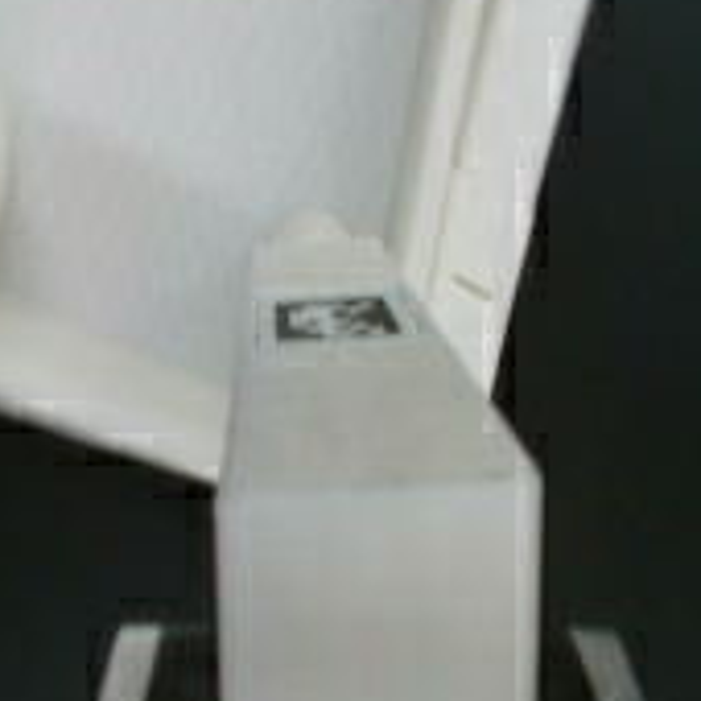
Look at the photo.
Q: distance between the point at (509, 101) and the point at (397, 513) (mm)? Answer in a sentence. From the point at (509, 101) to the point at (397, 513) it is 115 millimetres.
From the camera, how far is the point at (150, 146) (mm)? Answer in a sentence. From the viewpoint of this photo, the point at (150, 146) is 184 millimetres away.
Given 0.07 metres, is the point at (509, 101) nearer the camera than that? No.
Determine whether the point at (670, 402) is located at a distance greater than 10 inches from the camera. No.
